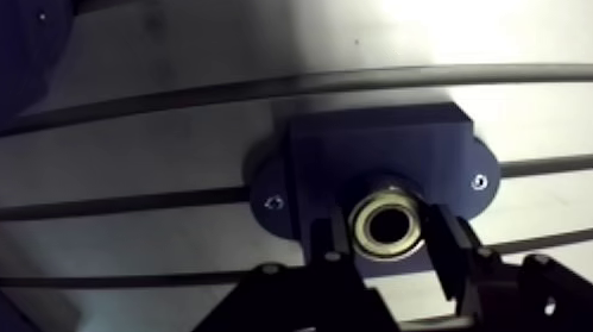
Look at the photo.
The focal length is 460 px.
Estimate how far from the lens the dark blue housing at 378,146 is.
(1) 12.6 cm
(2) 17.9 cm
2
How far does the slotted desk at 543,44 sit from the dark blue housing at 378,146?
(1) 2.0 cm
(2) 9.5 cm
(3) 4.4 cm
2
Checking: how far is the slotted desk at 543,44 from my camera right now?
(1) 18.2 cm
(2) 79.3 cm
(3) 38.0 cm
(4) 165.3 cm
1
